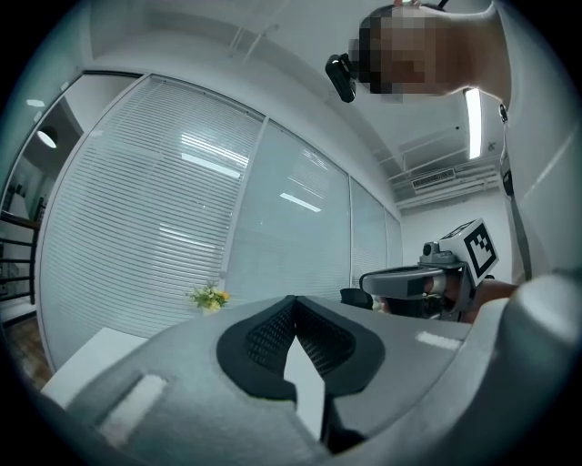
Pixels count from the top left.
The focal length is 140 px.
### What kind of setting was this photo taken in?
Indoors, in an office-like room

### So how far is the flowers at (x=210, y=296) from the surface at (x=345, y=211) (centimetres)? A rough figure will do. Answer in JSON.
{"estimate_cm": 129}

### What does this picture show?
A fisheye view over a gripper's dark jaws shows a person with a blurred face, a second device bearing a black-and-white square marker, and glass partitions with blinds behind a small bunch of flowers.

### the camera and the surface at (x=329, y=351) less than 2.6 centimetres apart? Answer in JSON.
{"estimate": false}

